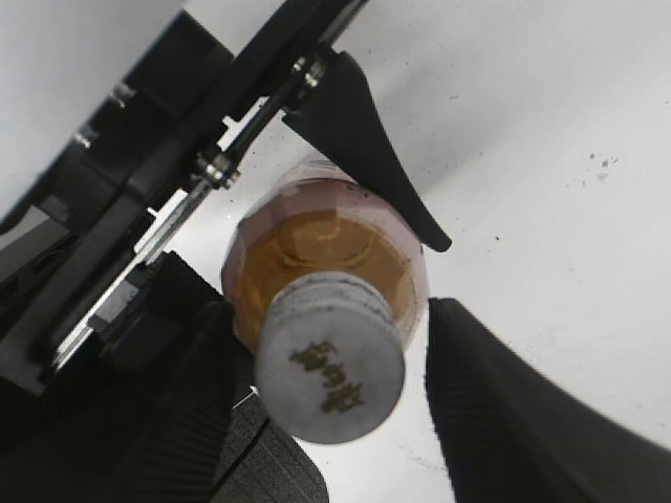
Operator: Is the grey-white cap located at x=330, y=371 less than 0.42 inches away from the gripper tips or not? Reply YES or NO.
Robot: NO
